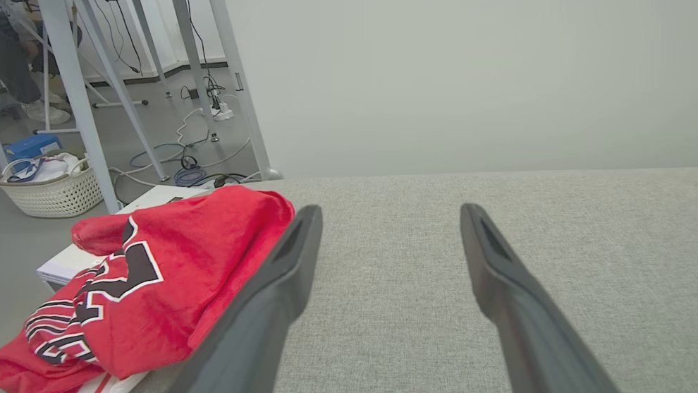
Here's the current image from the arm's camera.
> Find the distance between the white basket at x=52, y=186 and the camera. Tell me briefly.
Its depth is about 45.9 inches.
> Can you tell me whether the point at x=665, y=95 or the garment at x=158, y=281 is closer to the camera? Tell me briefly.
The garment at x=158, y=281 is in front.
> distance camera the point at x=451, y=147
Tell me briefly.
I'd say 27.0 inches.
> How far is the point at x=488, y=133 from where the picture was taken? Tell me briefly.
25.9 inches, roughly.
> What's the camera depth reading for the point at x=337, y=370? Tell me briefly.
9.5 inches.
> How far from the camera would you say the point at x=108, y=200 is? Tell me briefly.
Approximately 42.1 inches.
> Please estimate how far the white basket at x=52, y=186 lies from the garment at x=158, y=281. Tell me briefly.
Roughly 48.9 inches.
